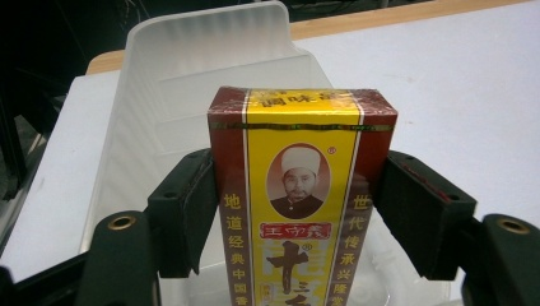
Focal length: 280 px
Please report the distance between the lens and point <227, 123>. Report lengths in inches. Format: JSON -> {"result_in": 3.4}
From the camera's point of view, which is nearer: point <296, 133> or point <248, 247>? Format: JSON -> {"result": "point <296, 133>"}
Is point <315, 214> in excess of 10 inches from the lens? Format: JSON -> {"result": false}
Estimate the camera's range to point <350, 158>. Report lengths in inches. Format: JSON -> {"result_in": 3.7}
What is the distance between the camera and point <371, 170>? Report lengths in inches. Format: JSON -> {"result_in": 3.8}
Depth estimate for point <319, 153>, please. Report lengths in inches. Format: JSON -> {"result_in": 3.6}
What is the true 3D distance from point <319, 153> to point <315, 214>? Report lengths in inches. Format: JSON -> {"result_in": 1.2}
